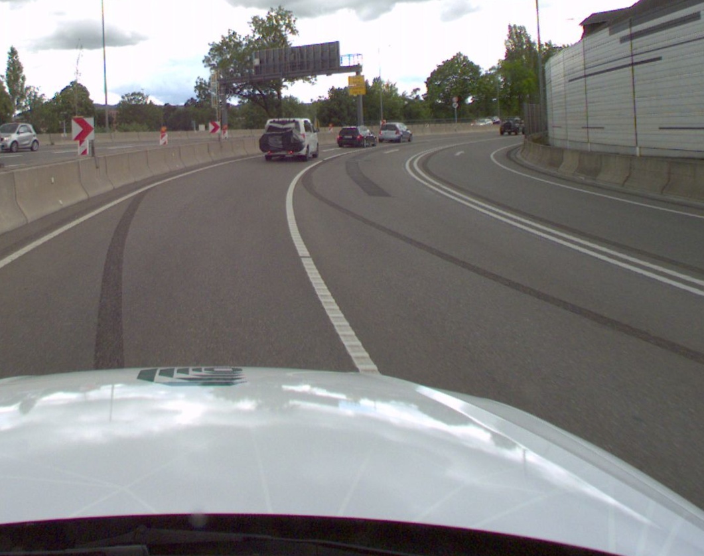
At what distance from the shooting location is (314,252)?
8.14m

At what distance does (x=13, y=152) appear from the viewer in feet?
94.3

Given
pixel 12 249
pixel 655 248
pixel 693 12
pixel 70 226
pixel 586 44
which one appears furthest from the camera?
pixel 586 44

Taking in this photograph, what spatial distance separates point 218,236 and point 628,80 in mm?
18358

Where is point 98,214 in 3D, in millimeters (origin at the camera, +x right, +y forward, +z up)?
(-4299, 10431, 932)

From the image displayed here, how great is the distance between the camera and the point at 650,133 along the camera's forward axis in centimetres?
2185

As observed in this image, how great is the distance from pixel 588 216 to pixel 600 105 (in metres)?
14.8

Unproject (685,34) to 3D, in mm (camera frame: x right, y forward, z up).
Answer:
(8587, 18973, 6483)

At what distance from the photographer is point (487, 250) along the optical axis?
9011 millimetres

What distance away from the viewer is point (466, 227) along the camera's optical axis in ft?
36.5

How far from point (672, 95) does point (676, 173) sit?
3.84 meters

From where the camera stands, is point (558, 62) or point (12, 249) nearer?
point (12, 249)

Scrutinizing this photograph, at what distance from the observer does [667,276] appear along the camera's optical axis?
8.08 metres

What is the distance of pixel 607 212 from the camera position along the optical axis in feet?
45.2

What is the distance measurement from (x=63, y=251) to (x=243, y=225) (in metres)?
3.16

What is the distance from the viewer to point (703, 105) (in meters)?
18.7

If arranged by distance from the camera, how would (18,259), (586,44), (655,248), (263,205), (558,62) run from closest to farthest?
1. (18,259)
2. (655,248)
3. (263,205)
4. (586,44)
5. (558,62)

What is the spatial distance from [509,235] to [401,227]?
1.49m

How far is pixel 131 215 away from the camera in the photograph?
1053 centimetres

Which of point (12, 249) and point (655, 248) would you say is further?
point (655, 248)

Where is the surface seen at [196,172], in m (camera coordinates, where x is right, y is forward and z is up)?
(-5.00, 20.34, 3.21)

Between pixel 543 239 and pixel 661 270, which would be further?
pixel 543 239

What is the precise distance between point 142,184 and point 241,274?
1024cm
